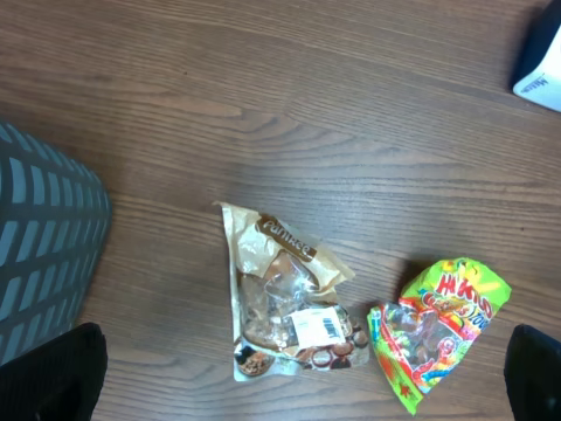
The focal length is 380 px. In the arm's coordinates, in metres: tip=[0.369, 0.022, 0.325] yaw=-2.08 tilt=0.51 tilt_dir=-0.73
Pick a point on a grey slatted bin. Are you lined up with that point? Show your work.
Grey slatted bin: pixel (16, 202)
Spot straight below the gripper: (264, 254)
Error right in the picture ~ -0.143 m
Error up in the picture ~ 0.041 m
Picture right, in the arm's axes = (cos(yaw), sin(yaw)) = (cos(-2.08), sin(-2.08)) = (-0.487, -0.873)
Picture up, in the arm's axes = (-sin(yaw), cos(yaw)) = (0.873, -0.487)
Move = error right * picture right + error up * picture up = -0.143 * (-0.487, -0.873) + 0.041 * (0.873, -0.487) = (0.105, 0.105) m
Target = tip + move = (0.369, 0.022) + (0.105, 0.105) = (0.474, 0.127) m
Length of the move = sqrt(0.105**2 + 0.105**2) = 0.148 m
Lined up (within 0.02 m)? 0.148 >= 0.02, so no
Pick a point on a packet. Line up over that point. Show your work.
Packet: pixel (424, 329)
Spot straight below the gripper: (264, 254)
Error right in the picture ~ 0.169 m
Error up in the picture ~ -0.076 m
Picture right, in the arm's axes = (cos(yaw), sin(yaw)) = (cos(-2.08), sin(-2.08)) = (-0.487, -0.873)
Picture up, in the arm's axes = (-sin(yaw), cos(yaw)) = (0.873, -0.487)
Move = error right * picture right + error up * picture up = 0.169 * (-0.487, -0.873) + (-0.076) * (0.873, -0.487) = (-0.149, -0.111) m
Target = tip + move = (0.369, 0.022) + (-0.149, -0.111) = (0.220, -0.089) m
Length of the move = sqrt((-0.149)**2 + (-0.111)**2) = 0.186 m
Already lined up (within 0.02 m)? 0.186 >= 0.02, so no
